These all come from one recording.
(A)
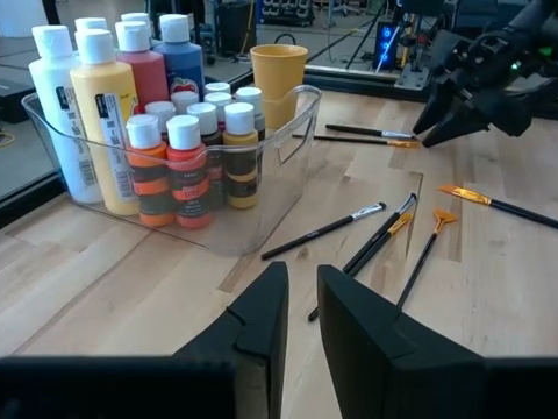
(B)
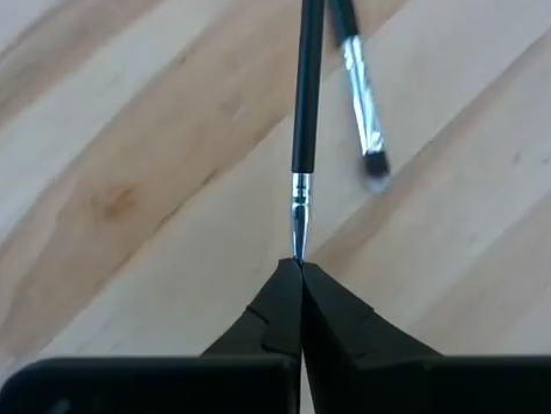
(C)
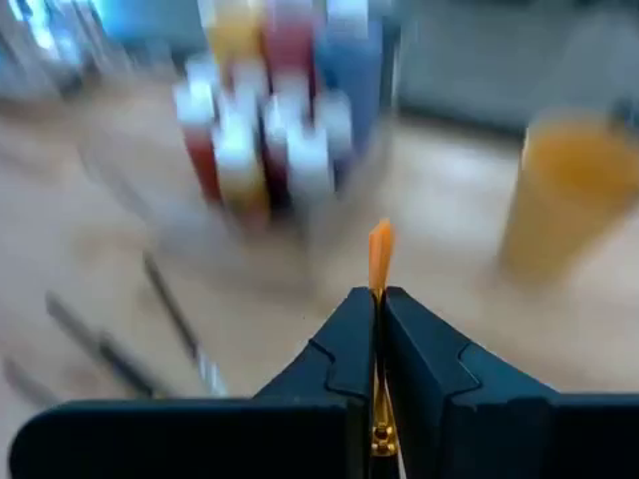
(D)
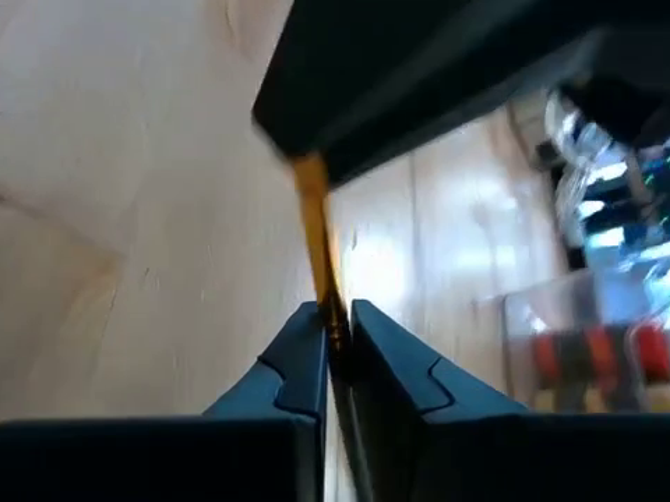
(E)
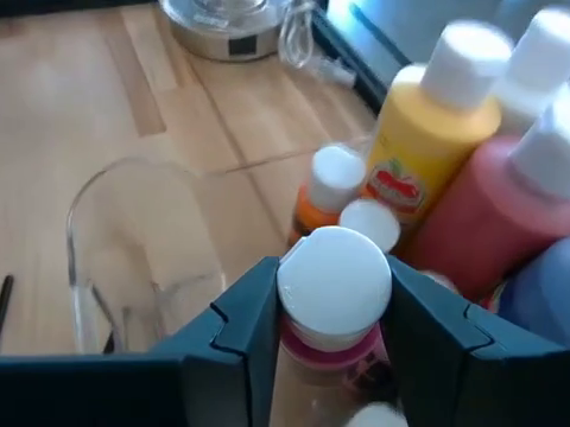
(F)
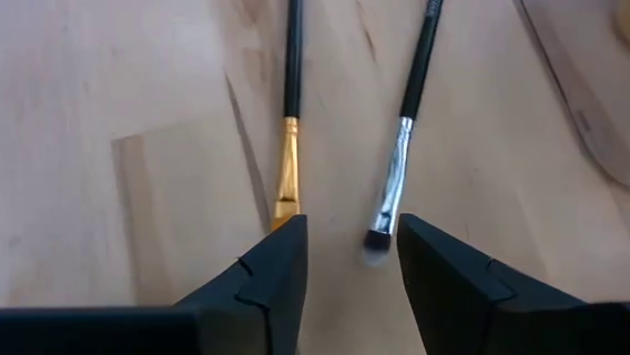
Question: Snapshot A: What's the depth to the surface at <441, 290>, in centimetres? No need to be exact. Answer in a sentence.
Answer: The surface at <441, 290> sits about 30 cm away.

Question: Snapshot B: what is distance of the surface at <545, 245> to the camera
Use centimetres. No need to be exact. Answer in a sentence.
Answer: That's 15 cm.

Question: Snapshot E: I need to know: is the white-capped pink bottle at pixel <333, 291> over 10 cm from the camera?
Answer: no

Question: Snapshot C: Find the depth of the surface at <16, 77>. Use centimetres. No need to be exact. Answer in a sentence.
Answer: That's 47 cm.

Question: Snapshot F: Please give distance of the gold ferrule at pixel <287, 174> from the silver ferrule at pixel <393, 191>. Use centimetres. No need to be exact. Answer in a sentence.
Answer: I get 4 cm.

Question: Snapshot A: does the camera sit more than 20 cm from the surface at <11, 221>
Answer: yes

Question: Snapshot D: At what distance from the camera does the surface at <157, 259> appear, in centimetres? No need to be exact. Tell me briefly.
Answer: Depth: 11 cm.

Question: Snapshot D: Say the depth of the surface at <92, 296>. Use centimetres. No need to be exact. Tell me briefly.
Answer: 10 cm or so.

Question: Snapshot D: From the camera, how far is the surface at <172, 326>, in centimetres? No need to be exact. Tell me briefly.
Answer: 11 cm, roughly.

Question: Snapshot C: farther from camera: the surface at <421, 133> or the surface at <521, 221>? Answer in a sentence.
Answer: I'd go with the surface at <421, 133>.

